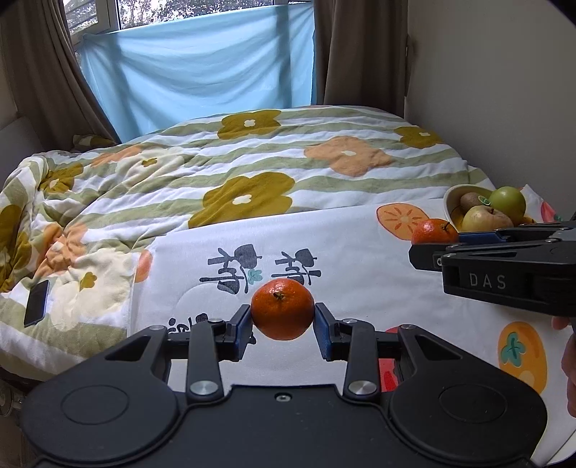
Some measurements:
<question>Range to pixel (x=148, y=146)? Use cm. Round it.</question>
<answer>Close to 96 centimetres.</answer>
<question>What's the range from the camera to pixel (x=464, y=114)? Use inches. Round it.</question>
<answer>35 inches, roughly.</answer>
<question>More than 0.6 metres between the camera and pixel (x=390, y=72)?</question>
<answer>Yes</answer>
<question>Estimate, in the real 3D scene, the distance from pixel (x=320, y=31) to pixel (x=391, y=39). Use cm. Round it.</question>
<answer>40 centimetres or so.</answer>
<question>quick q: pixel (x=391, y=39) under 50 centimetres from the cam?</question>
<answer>No</answer>
